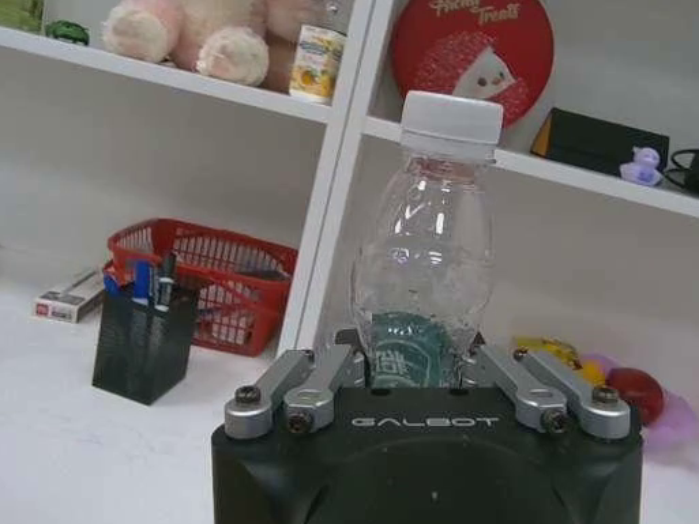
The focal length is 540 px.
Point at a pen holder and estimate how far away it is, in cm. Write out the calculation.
Location: (143, 347)
Opposite edges: (98, 337), (188, 350)
Span in pixels = sqrt((188 - 98)^2 + (350 - 337)^2) = 91 px
Actual span: about 9.5 cm
Distance = focal length * actual span / span in pixels = 540 * 9.5 / 91 = 56.4 cm
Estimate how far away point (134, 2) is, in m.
0.588
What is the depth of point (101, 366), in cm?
56.1
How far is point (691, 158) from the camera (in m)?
0.773
